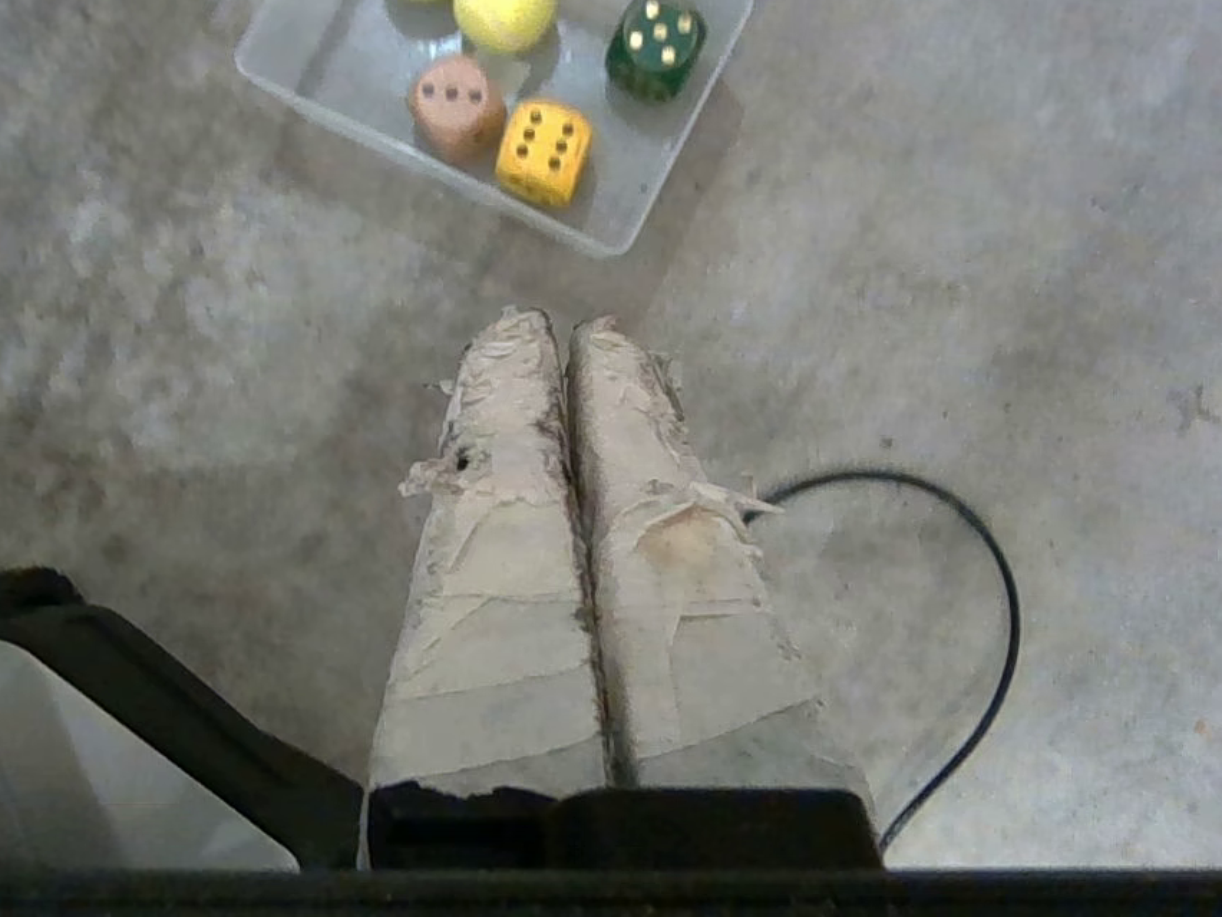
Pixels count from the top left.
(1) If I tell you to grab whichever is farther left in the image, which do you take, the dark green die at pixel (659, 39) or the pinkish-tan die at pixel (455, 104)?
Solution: the pinkish-tan die
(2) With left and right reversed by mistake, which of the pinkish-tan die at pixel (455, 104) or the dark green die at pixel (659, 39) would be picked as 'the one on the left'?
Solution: the dark green die
